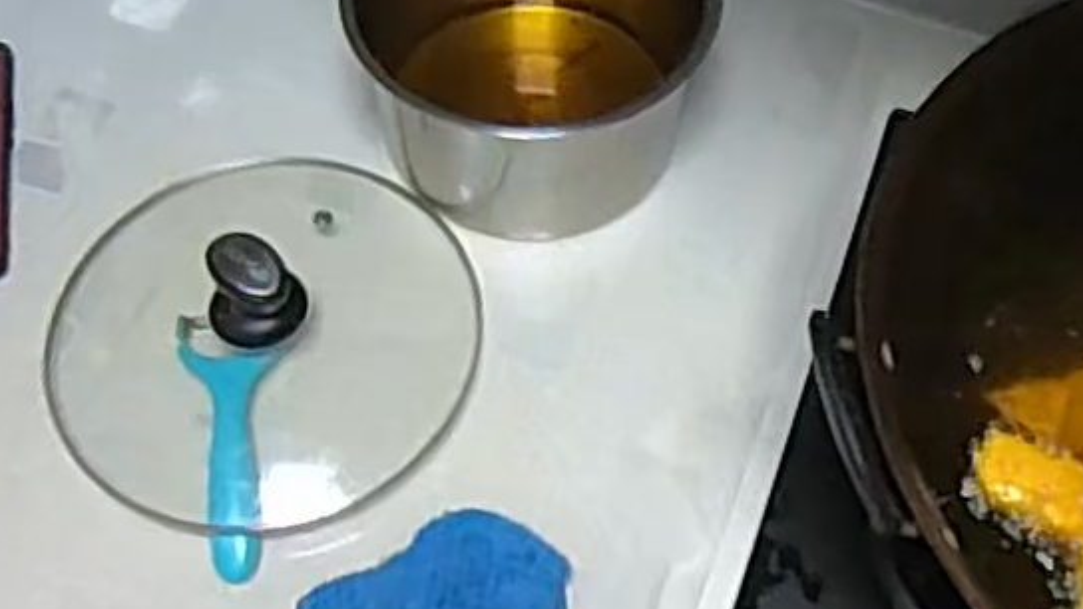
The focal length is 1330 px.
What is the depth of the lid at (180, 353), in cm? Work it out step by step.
Opposite edges: (43, 353), (481, 353)
Real span: about 22.3 cm
Span in the image = 481 - 43 = 438 px
Distance = focal length * real span / span in the image = 1330 * 22.3 / 438 = 67.7 cm
